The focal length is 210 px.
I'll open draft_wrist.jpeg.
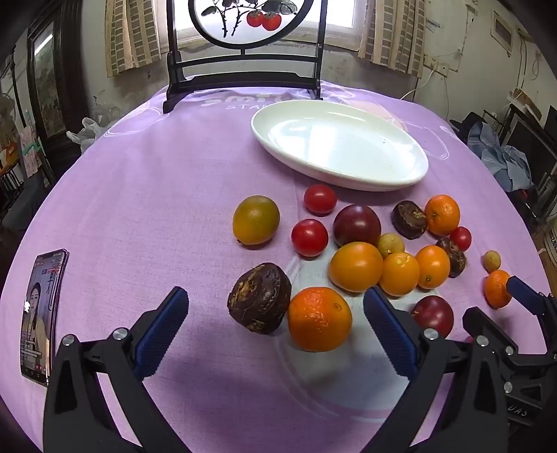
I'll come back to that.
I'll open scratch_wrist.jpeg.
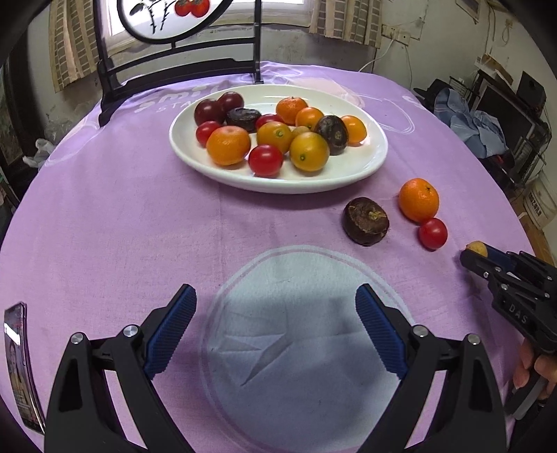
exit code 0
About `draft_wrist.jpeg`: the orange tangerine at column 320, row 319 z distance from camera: 11.3 centimetres
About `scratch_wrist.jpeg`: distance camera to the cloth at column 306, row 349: 12.3 centimetres
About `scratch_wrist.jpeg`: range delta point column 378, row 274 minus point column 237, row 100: -8.9 centimetres
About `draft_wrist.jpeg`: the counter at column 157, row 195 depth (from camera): 21.3 centimetres
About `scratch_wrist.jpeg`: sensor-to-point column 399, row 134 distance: 27.9 centimetres
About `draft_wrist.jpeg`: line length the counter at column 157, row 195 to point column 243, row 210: 12.1 centimetres
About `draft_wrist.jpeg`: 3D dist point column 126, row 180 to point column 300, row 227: 23.2 centimetres
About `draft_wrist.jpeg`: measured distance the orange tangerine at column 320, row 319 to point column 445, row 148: 46.3 centimetres
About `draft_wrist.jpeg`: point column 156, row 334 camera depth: 7.1 centimetres
